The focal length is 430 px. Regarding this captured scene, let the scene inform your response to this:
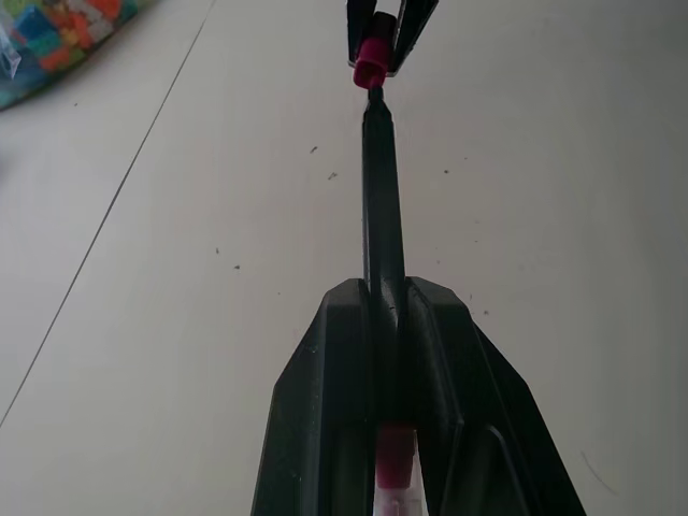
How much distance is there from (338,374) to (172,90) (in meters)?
0.37

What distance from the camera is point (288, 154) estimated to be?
0.866 ft

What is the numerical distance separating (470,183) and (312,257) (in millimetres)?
89

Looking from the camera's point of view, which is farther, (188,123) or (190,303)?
(188,123)

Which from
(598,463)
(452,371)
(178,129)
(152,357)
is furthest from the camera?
(178,129)

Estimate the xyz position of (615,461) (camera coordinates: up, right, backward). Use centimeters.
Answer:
(-6.6, 8.9, -13.7)

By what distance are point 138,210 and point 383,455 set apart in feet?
0.84

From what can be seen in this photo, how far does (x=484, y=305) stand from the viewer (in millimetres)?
179

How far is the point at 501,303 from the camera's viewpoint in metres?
0.18

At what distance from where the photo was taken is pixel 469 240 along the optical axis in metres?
0.20

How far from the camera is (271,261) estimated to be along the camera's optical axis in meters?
0.22

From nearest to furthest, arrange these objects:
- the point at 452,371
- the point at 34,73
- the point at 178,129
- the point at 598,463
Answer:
1. the point at 452,371
2. the point at 598,463
3. the point at 178,129
4. the point at 34,73

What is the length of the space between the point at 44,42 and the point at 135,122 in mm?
135

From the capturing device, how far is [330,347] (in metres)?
0.07

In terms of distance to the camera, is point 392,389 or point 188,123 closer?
point 392,389

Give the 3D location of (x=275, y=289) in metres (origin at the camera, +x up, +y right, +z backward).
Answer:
(-0.015, -0.033, -0.210)

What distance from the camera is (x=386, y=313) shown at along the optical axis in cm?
8.7

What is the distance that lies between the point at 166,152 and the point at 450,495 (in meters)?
0.31

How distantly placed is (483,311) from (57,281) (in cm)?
25.3

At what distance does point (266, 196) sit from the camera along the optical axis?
24.9 cm

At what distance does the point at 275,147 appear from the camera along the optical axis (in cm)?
27.1

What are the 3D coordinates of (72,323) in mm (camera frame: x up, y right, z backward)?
(-36, -154, -239)

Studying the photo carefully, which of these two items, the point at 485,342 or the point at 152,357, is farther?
the point at 152,357
